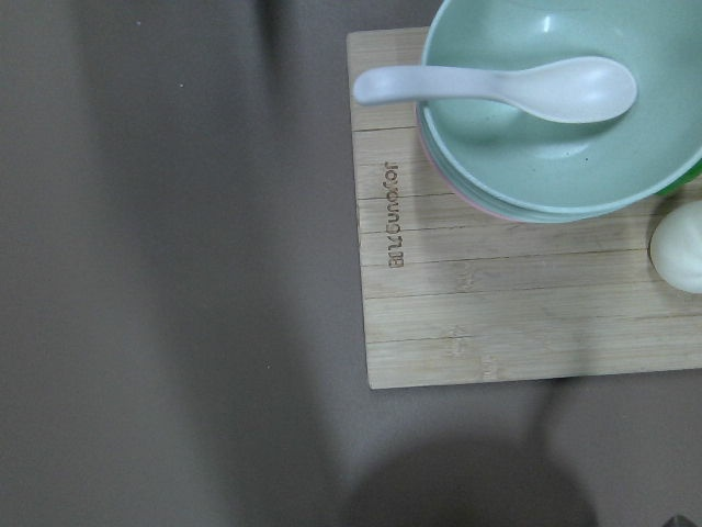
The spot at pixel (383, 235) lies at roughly 344 mm from the camera.
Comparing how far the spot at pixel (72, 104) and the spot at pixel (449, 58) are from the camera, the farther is the spot at pixel (72, 104).
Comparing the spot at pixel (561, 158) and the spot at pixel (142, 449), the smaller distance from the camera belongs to the spot at pixel (561, 158).
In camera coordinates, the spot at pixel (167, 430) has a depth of 371 mm.
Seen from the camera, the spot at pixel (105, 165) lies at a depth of 353 mm.
